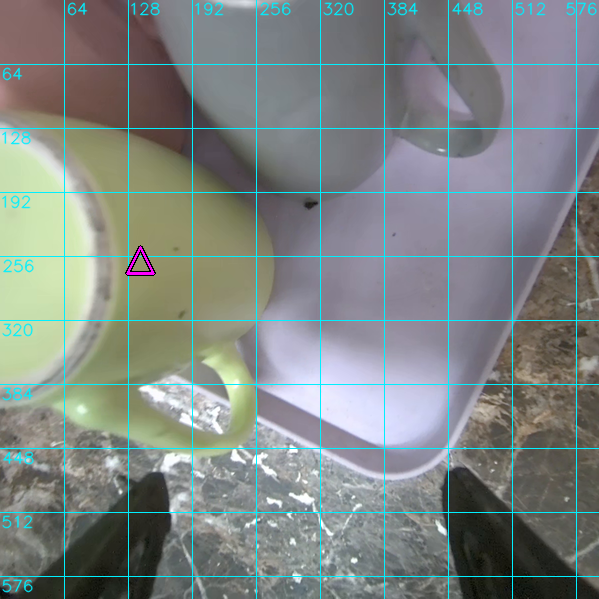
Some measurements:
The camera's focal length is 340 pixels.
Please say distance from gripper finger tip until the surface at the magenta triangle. The surface at the magenta triangle lies roughly 7.1 cm from the fingertips.
